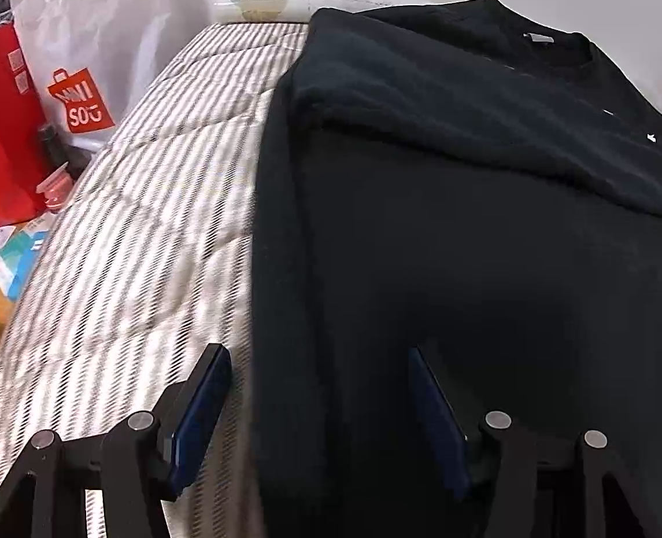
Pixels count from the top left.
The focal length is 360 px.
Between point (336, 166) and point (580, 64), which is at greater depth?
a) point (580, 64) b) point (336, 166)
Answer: a) point (580, 64)
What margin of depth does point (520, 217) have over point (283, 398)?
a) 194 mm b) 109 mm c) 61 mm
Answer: c) 61 mm
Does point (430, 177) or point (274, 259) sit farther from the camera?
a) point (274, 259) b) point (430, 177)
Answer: b) point (430, 177)
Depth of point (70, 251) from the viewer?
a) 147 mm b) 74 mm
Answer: a) 147 mm
